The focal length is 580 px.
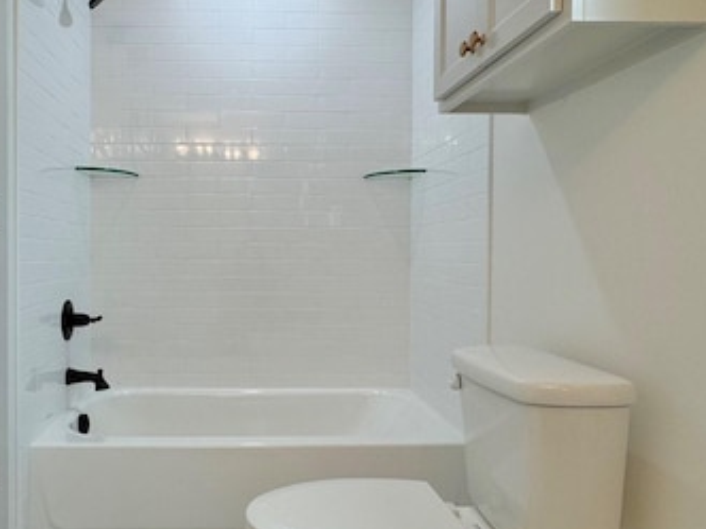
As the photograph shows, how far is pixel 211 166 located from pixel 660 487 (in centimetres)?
204

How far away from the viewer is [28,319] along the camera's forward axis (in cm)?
175

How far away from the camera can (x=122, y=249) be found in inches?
99.0

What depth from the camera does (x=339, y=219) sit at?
2.73 metres

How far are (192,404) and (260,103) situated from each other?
1419mm

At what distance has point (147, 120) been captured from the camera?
2528mm

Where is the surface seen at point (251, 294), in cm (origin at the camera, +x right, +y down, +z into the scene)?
(-49, 14, 266)

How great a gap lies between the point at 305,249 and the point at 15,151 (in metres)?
1.37

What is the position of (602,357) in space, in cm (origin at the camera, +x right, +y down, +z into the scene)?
(52, 20, 137)

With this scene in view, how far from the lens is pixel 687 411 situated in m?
1.16

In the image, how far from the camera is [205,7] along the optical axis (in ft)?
8.40

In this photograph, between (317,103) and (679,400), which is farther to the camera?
(317,103)

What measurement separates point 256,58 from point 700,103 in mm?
1958

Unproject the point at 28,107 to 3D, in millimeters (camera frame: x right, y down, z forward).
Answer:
(-1066, -516, 1729)

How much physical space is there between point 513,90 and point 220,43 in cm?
158

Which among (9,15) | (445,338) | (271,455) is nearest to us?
(9,15)

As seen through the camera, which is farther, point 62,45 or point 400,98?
point 400,98

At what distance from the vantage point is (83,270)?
238 cm

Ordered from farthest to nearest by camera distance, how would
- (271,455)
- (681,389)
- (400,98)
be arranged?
(400,98) > (271,455) > (681,389)

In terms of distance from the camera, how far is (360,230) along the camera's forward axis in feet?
9.03

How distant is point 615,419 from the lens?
120 centimetres

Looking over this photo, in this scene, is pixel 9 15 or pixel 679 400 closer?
pixel 679 400

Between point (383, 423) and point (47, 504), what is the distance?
4.61 ft
